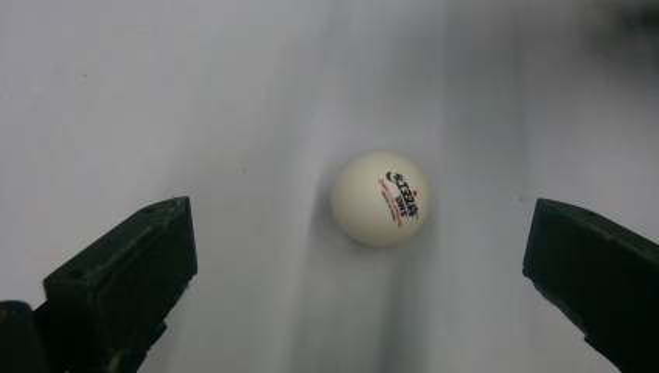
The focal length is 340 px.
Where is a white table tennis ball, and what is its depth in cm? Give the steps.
Location: (381, 198)
Edges: (346, 164), (414, 232)
Size in the image = sqrt((414 - 346)^2 + (232 - 164)^2) = 96 px
Physical size ≈ 3.6 cm
Distance = focal length * physical size / size in the image = 340 * 3.6 / 96 = 12.8 cm
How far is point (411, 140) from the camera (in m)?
0.17
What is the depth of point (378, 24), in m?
0.21
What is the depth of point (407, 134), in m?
0.17
